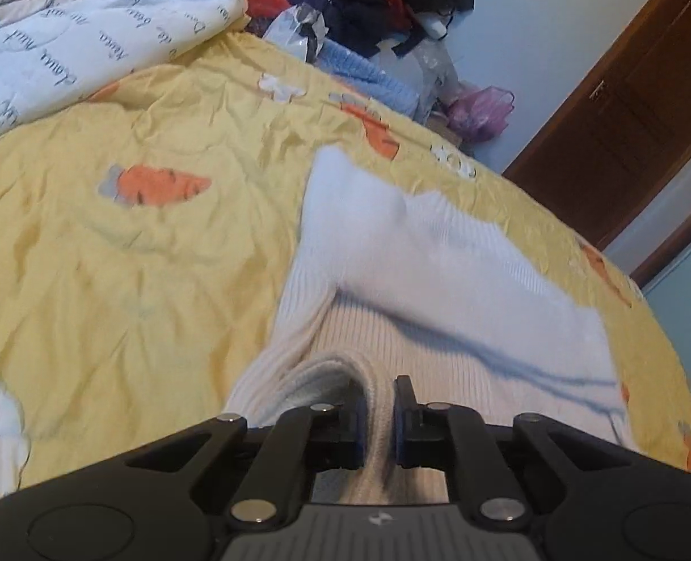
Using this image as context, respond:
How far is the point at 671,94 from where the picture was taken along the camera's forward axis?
1.765m

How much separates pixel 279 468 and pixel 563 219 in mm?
2752

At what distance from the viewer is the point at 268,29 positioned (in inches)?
27.66

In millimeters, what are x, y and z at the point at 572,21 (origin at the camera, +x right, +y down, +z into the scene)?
(1202, -1432, 1749)

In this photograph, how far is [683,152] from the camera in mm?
1936

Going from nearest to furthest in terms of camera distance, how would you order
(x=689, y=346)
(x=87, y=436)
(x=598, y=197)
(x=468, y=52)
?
(x=87, y=436) → (x=689, y=346) → (x=468, y=52) → (x=598, y=197)

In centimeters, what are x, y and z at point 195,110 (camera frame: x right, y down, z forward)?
(-15.4, -17.1, 38.7)

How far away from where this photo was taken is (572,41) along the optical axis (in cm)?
182.1

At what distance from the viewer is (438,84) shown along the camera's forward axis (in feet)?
5.808

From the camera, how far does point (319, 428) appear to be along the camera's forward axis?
10.0cm

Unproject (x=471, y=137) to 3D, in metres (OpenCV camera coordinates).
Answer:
(0.625, -0.724, 1.981)

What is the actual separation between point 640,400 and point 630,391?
0.026m

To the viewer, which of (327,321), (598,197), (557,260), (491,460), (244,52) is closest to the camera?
(491,460)

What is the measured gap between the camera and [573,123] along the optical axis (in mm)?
2055

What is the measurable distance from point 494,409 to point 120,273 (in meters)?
0.289

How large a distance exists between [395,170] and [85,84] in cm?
38.5

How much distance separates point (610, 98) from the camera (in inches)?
75.32

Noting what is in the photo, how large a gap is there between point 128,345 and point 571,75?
2.516 metres

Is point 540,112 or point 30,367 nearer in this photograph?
point 30,367

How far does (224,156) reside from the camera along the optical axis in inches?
14.62

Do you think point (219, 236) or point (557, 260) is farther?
point (557, 260)

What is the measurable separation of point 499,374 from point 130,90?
1.440ft
